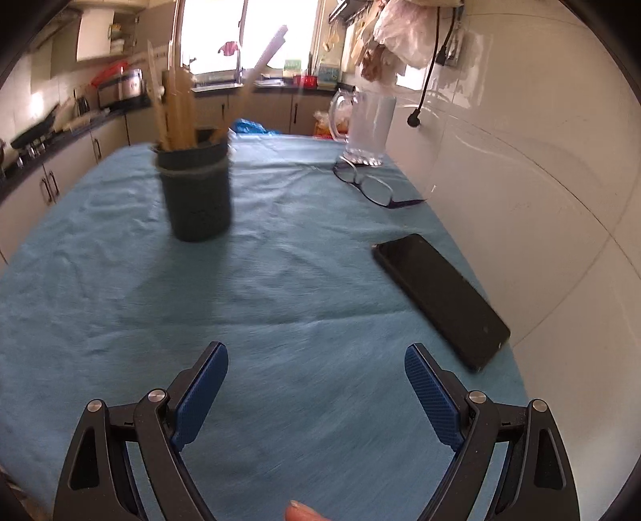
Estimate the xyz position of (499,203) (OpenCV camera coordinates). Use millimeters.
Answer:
(322, -129, 330)

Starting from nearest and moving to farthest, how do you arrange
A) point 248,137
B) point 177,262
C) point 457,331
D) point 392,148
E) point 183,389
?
point 183,389 < point 457,331 < point 177,262 < point 248,137 < point 392,148

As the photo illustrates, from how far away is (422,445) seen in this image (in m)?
0.123

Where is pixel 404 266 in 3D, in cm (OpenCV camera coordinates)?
(8.7, -1.0, 23.3)

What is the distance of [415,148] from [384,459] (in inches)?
28.12

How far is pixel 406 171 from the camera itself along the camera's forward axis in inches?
25.84

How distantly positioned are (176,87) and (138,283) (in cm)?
20.9

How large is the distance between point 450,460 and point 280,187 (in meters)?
0.358

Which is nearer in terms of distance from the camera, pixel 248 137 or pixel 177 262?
pixel 177 262

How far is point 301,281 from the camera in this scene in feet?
0.697

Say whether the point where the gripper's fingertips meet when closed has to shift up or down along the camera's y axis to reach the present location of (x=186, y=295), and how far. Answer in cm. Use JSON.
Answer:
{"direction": "up", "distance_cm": 2.1}

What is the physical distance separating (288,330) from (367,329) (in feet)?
0.201

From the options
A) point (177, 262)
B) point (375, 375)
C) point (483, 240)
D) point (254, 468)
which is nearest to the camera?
point (254, 468)

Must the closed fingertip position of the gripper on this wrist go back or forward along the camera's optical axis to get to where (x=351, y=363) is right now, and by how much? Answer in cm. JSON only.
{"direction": "forward", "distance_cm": 3.5}

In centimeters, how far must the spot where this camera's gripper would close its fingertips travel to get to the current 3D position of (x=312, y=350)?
4.3

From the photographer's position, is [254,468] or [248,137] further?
[248,137]

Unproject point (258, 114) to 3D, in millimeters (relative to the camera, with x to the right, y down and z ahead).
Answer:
(-329, -928, 1156)

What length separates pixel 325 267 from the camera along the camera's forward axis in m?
0.228

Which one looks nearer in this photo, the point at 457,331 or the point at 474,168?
the point at 457,331

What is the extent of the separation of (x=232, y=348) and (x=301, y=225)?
0.522ft

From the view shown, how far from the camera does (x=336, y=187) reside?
0.346 meters

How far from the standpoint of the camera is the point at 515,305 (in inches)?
11.94

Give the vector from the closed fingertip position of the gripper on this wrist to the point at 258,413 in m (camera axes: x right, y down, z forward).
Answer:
(-0.037, 0.048, 0.003)

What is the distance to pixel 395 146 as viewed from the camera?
711 millimetres

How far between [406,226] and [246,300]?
8.63 inches

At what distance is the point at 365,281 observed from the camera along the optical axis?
22.2 cm

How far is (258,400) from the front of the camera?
13.8 cm
